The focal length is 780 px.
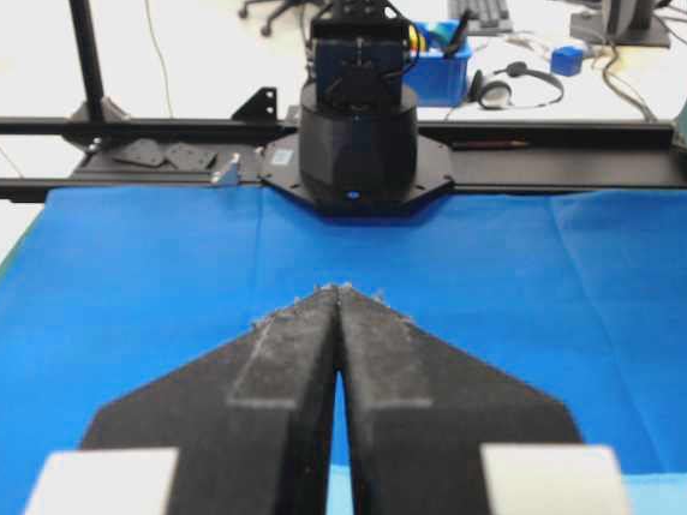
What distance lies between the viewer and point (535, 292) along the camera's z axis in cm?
66.7

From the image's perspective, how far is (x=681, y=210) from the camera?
0.790 meters

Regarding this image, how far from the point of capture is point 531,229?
0.757 meters

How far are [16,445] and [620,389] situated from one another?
42.4cm

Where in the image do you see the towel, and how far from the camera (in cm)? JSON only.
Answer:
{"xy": [664, 501], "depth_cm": 47.7}

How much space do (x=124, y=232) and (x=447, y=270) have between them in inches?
12.34

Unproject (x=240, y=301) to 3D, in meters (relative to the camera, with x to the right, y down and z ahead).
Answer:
(-0.087, 0.038, 0.659)

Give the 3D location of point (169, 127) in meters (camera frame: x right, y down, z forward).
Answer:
(-0.202, -0.151, 0.915)

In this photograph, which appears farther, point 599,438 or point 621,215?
point 621,215

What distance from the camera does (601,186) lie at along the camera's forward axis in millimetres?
823

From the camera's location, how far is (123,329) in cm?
63.0

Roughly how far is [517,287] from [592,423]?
0.535ft

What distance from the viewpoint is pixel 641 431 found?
1.752ft

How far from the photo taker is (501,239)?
0.741 m

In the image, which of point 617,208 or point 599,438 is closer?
point 599,438

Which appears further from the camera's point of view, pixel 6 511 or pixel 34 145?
pixel 34 145

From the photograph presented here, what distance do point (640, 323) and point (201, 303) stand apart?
362mm

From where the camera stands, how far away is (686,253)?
72.0 cm
